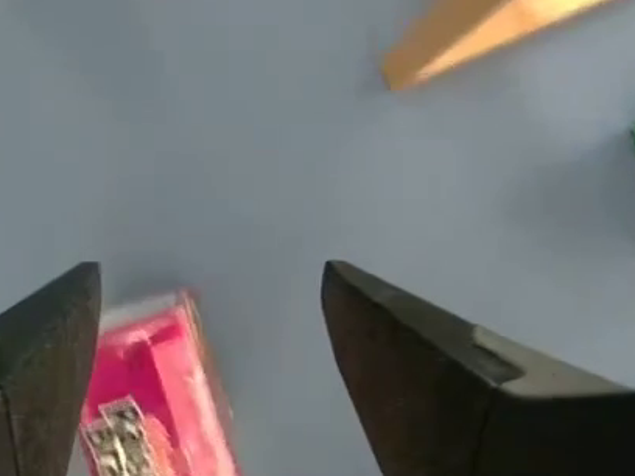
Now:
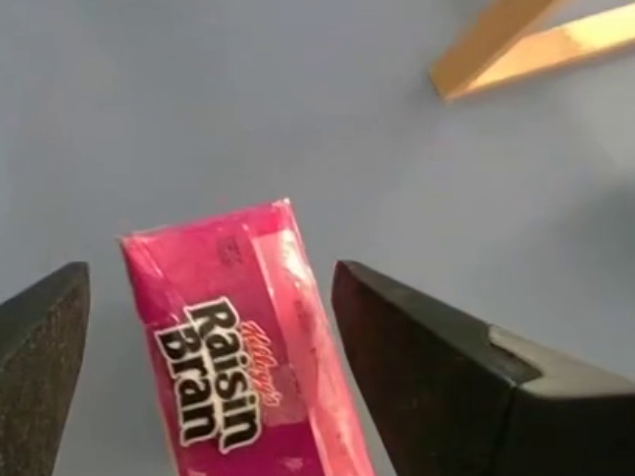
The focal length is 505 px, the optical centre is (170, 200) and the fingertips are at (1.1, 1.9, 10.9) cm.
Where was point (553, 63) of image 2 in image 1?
[507, 39]
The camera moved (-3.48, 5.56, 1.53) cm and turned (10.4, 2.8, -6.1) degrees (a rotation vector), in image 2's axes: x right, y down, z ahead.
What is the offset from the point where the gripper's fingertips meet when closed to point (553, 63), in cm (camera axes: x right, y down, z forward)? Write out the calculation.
Same point in image 1: (507, 39)
Lens distortion: small
With the camera's turn undone = (507, 39) rotated by (-10.4, -2.8, 6.1) degrees = (472, 171)
Shift in y = 171 − 63 = 108 px
Pixels from centre = 171 − 200 = -29 px
Depth = (focal length × move down − pixels from centre × move ahead) ÷ shift = (505 × 5.56 − (-29) × 1.53) ÷ 108 = (2807.8 − (-44.37)) ÷ 108 = 2852.17 ÷ 108 = 26.4 cm
Right of the camera ≈ 20.3 cm
Down from the camera ≈ -7.3 cm
Offset = (right, down, depth) − fingertips = (20.3, -7.3, 26.4) − (1.1, 1.9, 10.9) = (19.2, -9.2, 15.5) cm
Between the fingers? no
